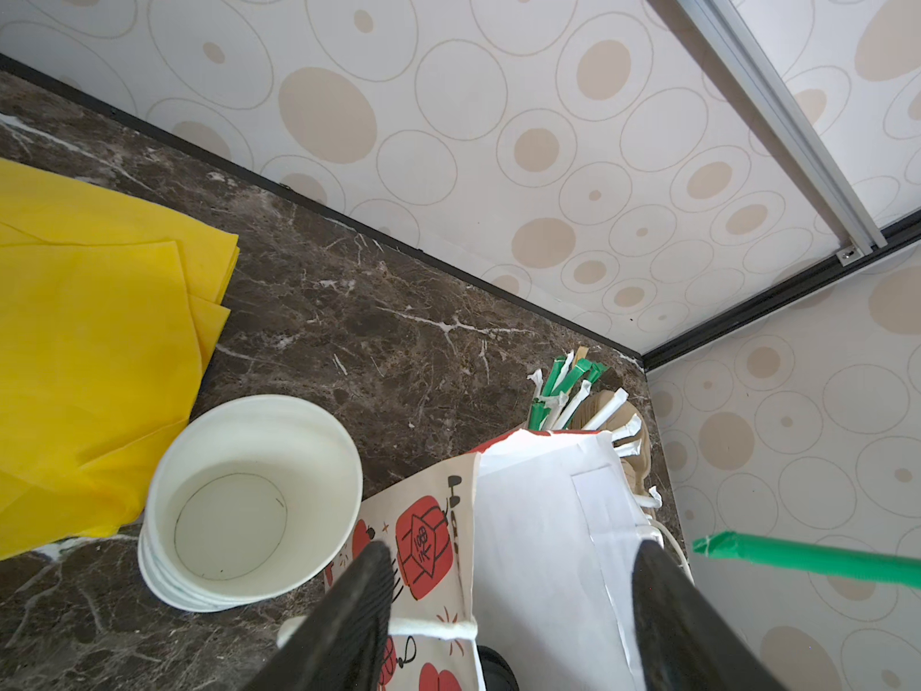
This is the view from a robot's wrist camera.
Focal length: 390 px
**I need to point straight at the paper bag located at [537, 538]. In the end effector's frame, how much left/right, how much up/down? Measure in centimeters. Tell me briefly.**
Go 2.2 centimeters to the right and 18.0 centimeters down.

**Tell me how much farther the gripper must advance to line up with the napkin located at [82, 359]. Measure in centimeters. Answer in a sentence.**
For the fingertips to be even with the napkin located at [82, 359], the arm must advance 17.4 centimeters.

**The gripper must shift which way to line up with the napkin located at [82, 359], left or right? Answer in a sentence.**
The napkin located at [82, 359] is positioned to the gripper's left.

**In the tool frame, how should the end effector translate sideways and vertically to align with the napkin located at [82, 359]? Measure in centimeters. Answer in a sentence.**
It's 29.8 centimeters to the left and 4.1 centimeters down in the gripper's frame.

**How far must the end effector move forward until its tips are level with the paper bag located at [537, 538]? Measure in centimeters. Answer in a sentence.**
In the pointing direction, the distance still to close between the jaws and the paper bag located at [537, 538] is 14.8 centimeters.

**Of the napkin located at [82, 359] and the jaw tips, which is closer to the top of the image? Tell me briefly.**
The napkin located at [82, 359] is closer to the top edge than the jaw tips.

